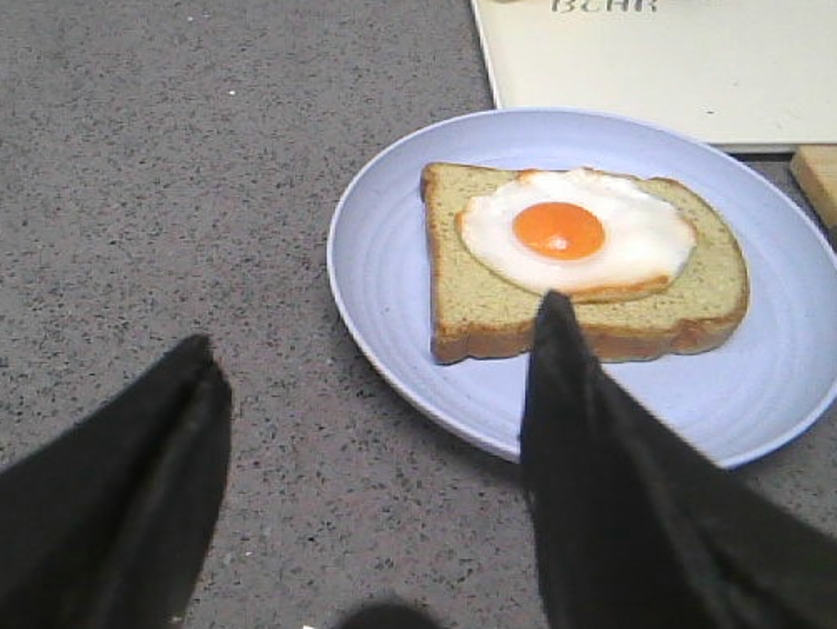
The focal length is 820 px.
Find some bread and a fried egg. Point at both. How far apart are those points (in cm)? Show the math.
Bread: at (481, 312), depth ≈ 34.4 cm
Fried egg: at (581, 232), depth ≈ 36.3 cm
Difference in the image plane ≈ 5.7 cm
Depth difference = 36.3 - 34.4 = 1.9 cm
Straight-line distance = √(difference in the image plane² + depth difference²) = √(5.7² + 1.9²) = 6.0 cm
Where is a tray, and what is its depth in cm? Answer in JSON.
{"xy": [766, 59], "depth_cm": 55.3}
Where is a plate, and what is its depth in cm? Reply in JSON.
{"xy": [741, 399], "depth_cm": 33.4}
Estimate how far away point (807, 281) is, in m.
0.367
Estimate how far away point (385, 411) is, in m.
0.334
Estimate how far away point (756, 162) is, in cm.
46.7
